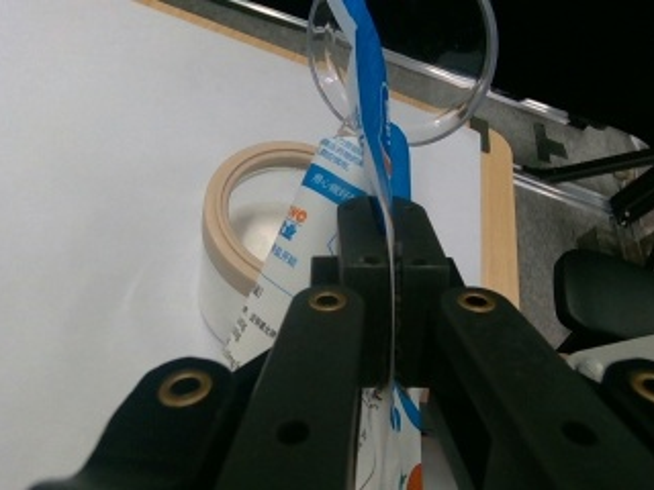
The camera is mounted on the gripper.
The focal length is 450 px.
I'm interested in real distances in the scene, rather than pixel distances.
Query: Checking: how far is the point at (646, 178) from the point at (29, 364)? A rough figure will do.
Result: Roughly 66 in.
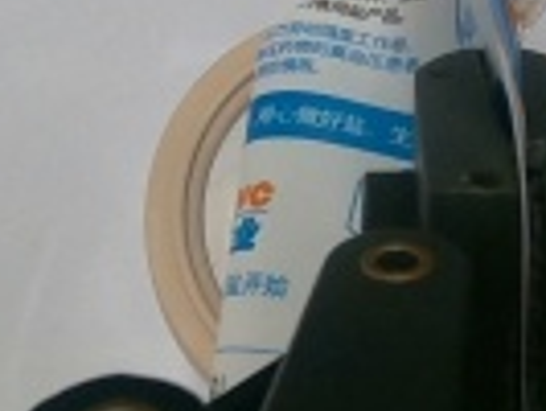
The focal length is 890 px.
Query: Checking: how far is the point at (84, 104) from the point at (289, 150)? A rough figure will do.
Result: Roughly 6 in.
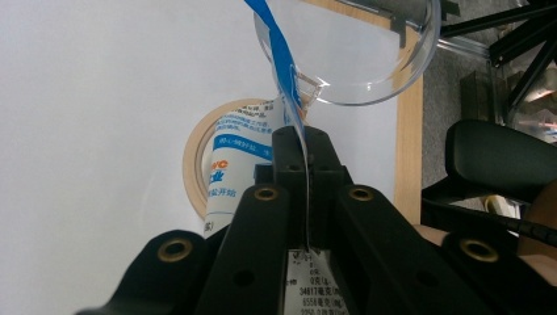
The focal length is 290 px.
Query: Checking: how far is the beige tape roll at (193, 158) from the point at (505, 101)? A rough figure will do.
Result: Roughly 62 in.
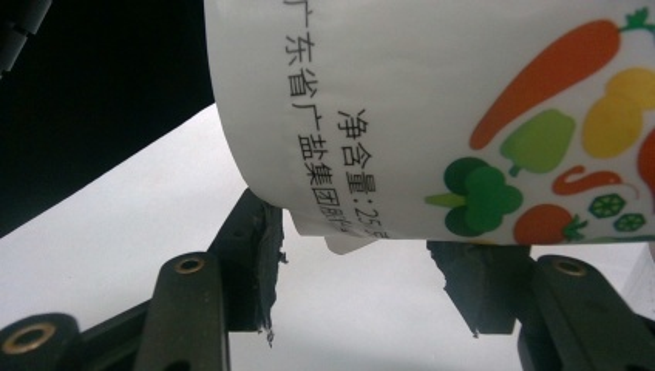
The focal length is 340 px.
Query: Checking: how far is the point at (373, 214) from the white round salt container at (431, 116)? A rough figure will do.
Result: Roughly 1 in.
